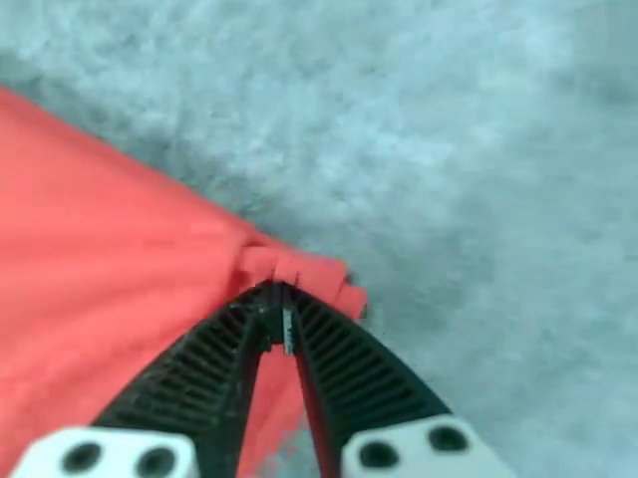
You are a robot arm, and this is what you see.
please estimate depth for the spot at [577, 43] 0.114 m.
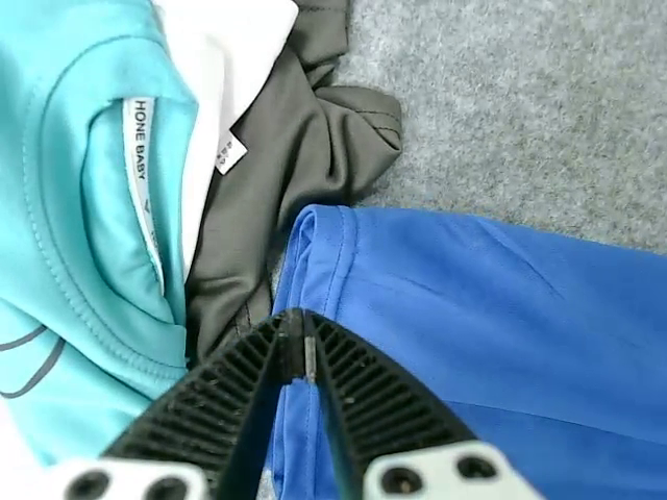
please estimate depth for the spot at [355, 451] 0.082 m.
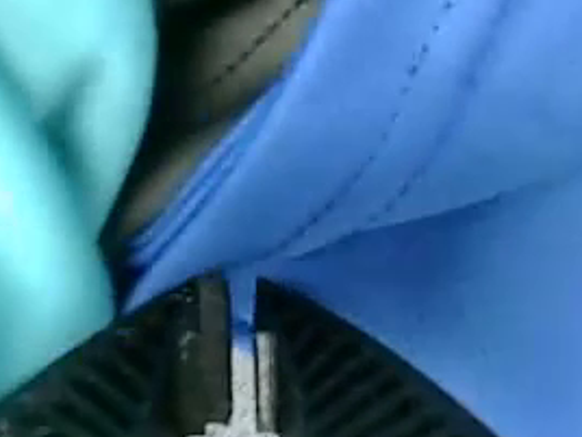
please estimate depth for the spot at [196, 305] 0.120 m.
